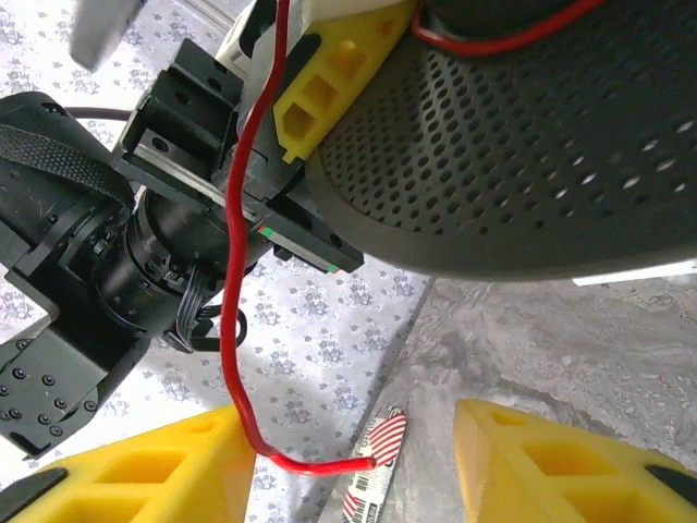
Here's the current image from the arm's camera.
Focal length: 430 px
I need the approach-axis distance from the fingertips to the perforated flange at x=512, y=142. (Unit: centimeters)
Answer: 1.5cm
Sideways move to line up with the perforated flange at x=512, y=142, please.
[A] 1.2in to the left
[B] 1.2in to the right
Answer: B
